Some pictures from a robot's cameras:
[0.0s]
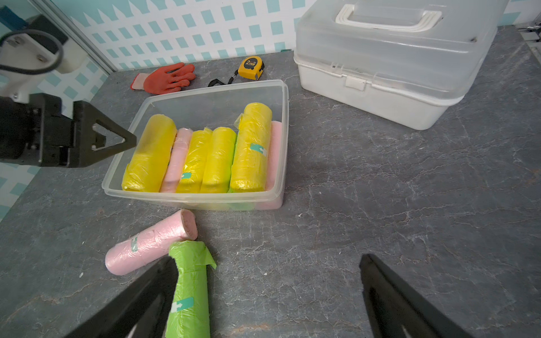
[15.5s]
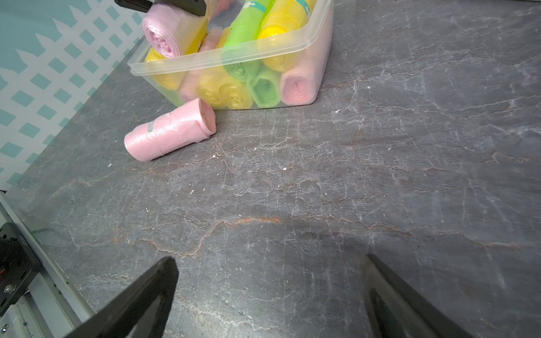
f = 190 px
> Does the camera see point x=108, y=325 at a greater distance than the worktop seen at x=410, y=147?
No.
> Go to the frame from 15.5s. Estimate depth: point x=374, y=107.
223 mm.
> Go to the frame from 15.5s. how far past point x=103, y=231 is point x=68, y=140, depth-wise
204 mm.
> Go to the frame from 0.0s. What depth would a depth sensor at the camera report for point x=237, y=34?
542 mm.
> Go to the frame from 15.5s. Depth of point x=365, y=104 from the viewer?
228 mm.
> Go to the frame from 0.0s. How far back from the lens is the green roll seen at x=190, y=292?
252 mm.
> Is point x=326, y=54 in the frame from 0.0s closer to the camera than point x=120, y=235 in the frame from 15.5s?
No.
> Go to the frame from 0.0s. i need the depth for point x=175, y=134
372 mm.
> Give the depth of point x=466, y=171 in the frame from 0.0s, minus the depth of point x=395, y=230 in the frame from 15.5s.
117 mm.
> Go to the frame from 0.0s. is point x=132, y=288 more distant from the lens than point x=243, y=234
No.
